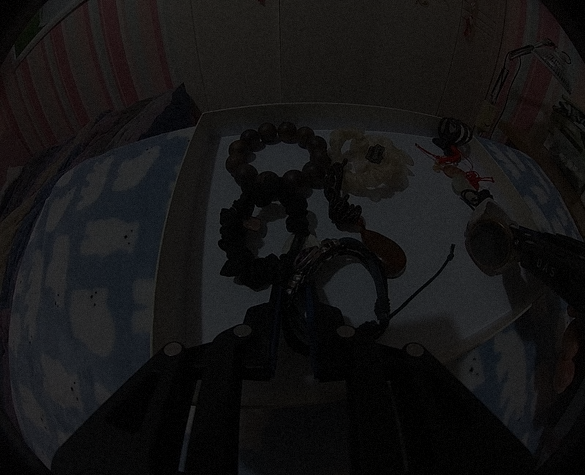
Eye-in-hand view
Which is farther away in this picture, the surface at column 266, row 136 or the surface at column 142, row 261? The surface at column 266, row 136.
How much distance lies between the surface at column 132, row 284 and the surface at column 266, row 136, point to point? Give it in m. Around 0.175 meters.
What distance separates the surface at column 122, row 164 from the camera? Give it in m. Around 0.202 meters.
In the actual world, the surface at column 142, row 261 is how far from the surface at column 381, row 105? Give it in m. Around 1.108 meters.
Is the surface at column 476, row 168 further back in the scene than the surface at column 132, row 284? Yes.
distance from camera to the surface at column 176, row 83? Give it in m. Around 1.113 meters.
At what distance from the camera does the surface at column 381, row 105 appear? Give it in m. Around 0.884 meters.
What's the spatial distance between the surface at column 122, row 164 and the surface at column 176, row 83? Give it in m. Around 1.415 meters.
